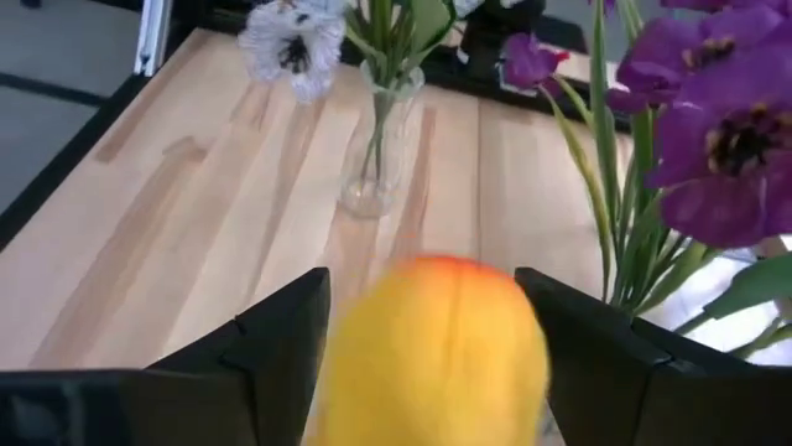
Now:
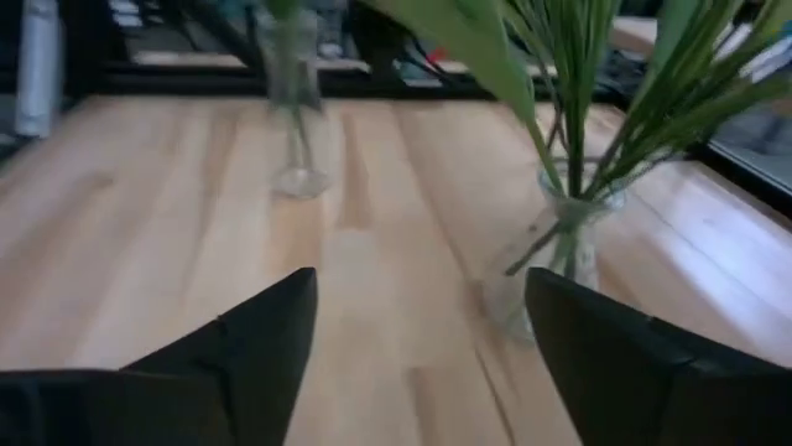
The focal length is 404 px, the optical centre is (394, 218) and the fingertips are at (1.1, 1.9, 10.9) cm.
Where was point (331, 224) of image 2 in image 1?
[381, 254]
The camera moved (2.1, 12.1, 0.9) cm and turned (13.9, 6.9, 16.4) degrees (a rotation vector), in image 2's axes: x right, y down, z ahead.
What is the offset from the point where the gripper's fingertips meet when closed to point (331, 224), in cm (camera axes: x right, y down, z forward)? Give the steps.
Match in image 1: (381, 254)
Lens distortion: small
Without the rotation = (381, 254) rotated by (-13.9, -6.9, -16.4) degrees = (356, 366)
Parallax in y = 366 − 224 = 142 px
Pixels from centre = 366 − 218 = 148 px
Depth = (focal length × move down − pixels from centre × move ahead) ÷ parallax = (404 × 12.1 − 148 × 0.9) ÷ 142 = (4888.4 − 133.2) ÷ 142 = 4755.2 ÷ 142 = 33.5 cm
Right of the camera = (x − centre x) × depth ÷ focal length = (331 − 394) × 33.5 ÷ 404 = -5.2 cm
Down from the camera = (y − centre y) × depth ÷ focal length = (224 − 218) × 33.5 ÷ 404 = 0.5 cm
From the fingertips = (right, down, depth) − fingertips = (-5.2, 0.5, 33.5) − (1.1, 1.9, 10.9) = (-6.3, -1.4, 22.6) cm
Between the fingers? no
